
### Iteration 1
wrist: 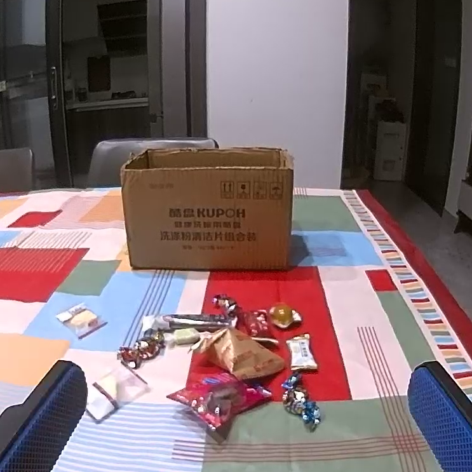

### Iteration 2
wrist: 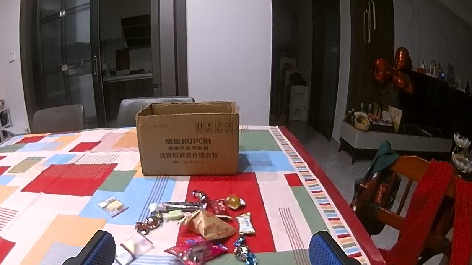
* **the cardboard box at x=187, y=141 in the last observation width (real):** 0.232 m
